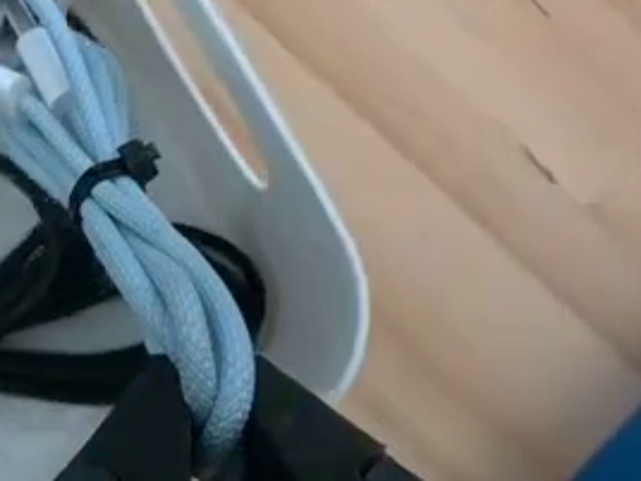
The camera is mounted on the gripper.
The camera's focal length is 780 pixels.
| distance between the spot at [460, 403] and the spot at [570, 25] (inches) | 4.2 |
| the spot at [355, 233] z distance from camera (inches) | 8.7 |
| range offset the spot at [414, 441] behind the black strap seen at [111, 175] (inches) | 3.9 |
